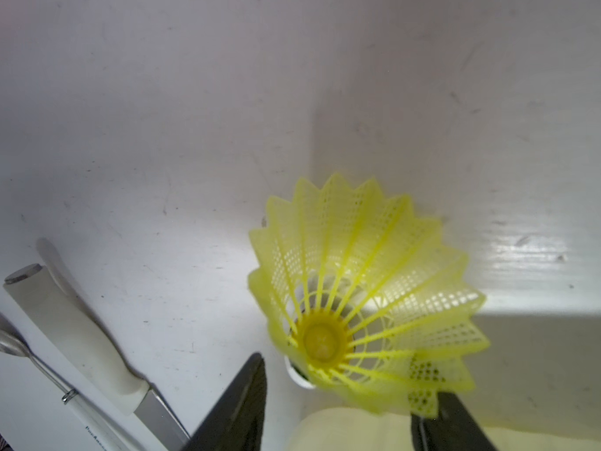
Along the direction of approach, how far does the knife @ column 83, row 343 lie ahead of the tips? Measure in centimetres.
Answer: approx. 6.2cm
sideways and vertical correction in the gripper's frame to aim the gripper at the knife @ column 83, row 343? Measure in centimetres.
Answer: left 15.4cm, down 6.7cm
